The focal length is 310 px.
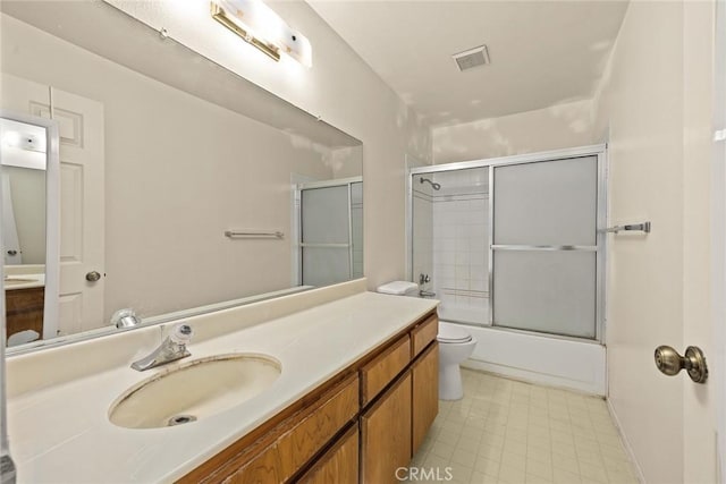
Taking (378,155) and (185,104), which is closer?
(185,104)

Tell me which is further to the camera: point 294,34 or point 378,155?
point 378,155

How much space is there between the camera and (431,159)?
3.47 metres

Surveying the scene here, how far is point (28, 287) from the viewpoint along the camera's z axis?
744 millimetres

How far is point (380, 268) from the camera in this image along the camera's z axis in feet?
7.68

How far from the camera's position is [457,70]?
2316 millimetres

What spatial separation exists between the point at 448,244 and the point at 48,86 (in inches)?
128

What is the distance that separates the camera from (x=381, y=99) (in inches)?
95.2

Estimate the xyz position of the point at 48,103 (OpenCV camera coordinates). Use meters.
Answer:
(-0.78, -0.34, 0.77)

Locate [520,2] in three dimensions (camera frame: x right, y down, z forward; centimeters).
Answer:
(83, -127, 166)

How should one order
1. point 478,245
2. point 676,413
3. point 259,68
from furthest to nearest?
point 478,245
point 259,68
point 676,413

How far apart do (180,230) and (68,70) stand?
499 millimetres

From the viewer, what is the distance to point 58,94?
31.0 inches

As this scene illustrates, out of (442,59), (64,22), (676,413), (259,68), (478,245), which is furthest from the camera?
(478,245)

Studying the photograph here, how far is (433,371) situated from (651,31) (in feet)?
5.94

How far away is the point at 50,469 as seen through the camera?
1.58 feet

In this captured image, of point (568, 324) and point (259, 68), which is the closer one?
point (259, 68)

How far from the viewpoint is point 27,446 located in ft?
1.76

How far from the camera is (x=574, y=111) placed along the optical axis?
2850 mm

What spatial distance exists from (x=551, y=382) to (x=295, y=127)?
2557 mm

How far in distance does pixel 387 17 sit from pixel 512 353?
254 centimetres

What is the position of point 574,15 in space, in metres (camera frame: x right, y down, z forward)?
(1.18, -1.27, 1.75)

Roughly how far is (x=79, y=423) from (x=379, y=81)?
2.48m
